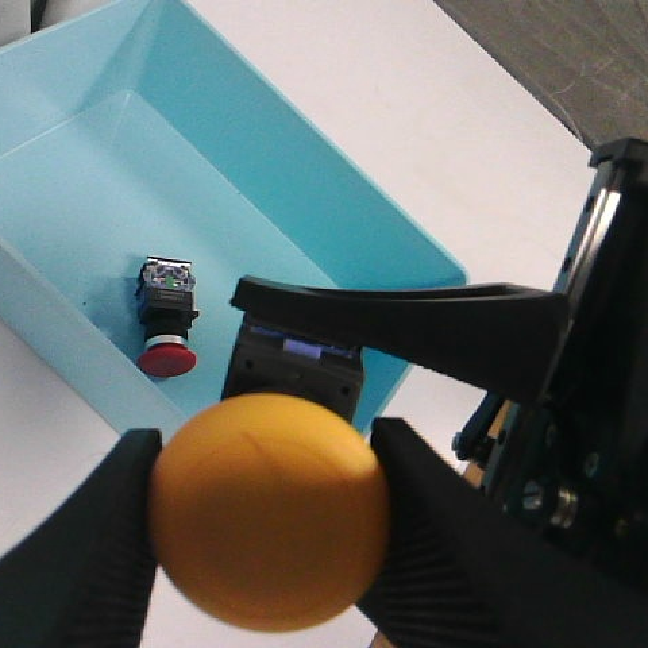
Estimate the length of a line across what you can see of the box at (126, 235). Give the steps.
True size: about 24.4 cm
Edge pixels: (27, 339), (271, 86)
Size in pixels = sqrt((271 - 27)^2 + (339 - 86)^2) = 351 px
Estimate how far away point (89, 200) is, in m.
0.493
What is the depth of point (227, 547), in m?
0.096
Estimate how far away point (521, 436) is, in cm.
15.1
